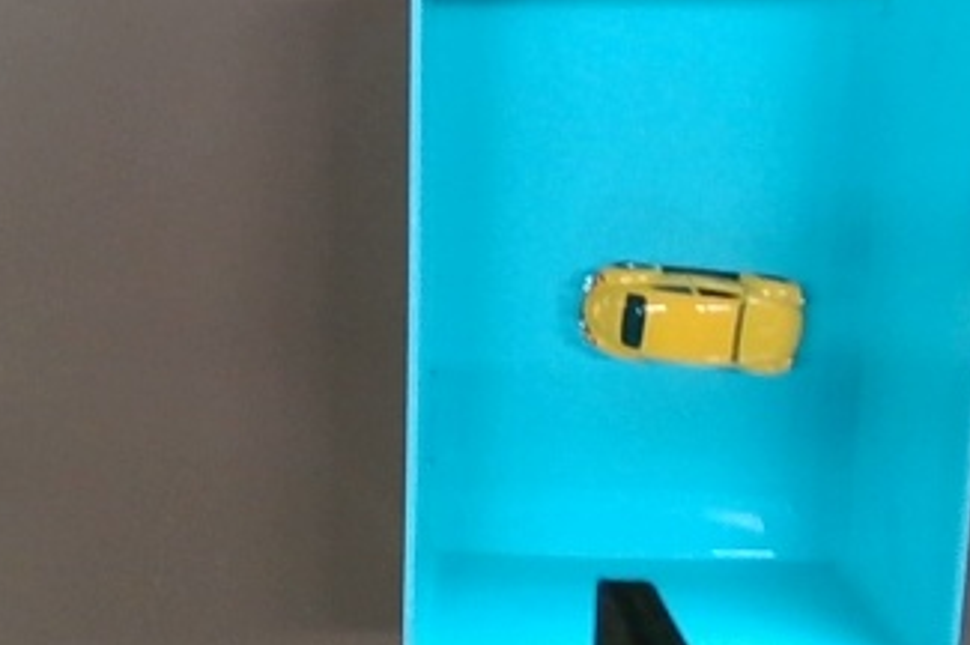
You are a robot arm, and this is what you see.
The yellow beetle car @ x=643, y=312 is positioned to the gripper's right.
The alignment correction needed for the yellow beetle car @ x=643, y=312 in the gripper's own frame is 15.7 cm right and 4.5 cm down.
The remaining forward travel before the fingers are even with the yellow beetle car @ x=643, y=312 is 38.0 cm.
